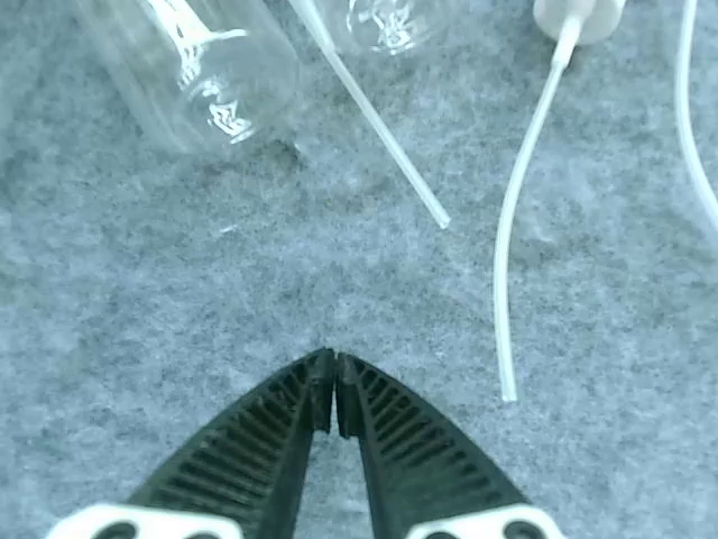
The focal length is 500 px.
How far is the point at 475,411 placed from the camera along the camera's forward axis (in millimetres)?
133

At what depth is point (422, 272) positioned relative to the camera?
139 mm

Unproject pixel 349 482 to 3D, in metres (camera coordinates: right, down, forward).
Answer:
(-0.006, 0.054, 0.130)

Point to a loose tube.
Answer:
[370, 112]

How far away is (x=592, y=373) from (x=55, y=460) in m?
0.143

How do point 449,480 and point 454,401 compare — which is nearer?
point 449,480

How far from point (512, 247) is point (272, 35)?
92mm

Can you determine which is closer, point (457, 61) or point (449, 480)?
point (449, 480)

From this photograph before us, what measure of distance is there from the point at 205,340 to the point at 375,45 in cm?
9.6

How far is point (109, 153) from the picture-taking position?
0.144 m

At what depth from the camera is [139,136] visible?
0.474 ft

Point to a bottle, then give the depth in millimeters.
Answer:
(196, 67), 146 millimeters

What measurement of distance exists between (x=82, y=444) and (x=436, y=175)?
0.390ft

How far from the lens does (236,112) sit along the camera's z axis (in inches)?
5.69

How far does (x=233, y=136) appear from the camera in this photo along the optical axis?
14.4cm

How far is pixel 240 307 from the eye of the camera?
0.450 feet

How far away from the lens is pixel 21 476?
0.131 m

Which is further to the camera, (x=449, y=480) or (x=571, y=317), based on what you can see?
(x=571, y=317)

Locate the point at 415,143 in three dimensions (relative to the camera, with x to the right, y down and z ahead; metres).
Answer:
(0.013, -0.036, 0.144)
